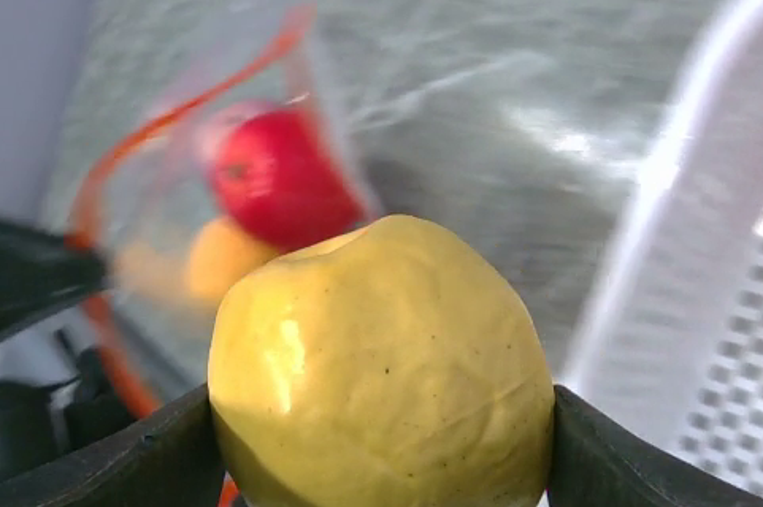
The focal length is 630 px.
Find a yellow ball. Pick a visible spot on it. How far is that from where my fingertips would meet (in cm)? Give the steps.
Where the fingertips would meet: at (383, 397), depth ≈ 14.9 cm
Yellow ball: at (381, 403), depth ≈ 11.0 cm
Ahead = object depth - fingertip depth = 11.0 - 14.9 = -3.9 cm
Right of the fingertips ≈ 0.1 cm
Down from the fingertips ≈ -0.4 cm
Straight-line distance = √(ahead² + right² + down²) = √((-3.9)² + 0.1² + (-0.4)²) = 3.9 cm
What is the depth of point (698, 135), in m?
0.215
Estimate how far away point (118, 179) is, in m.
0.564
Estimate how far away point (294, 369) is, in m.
0.111
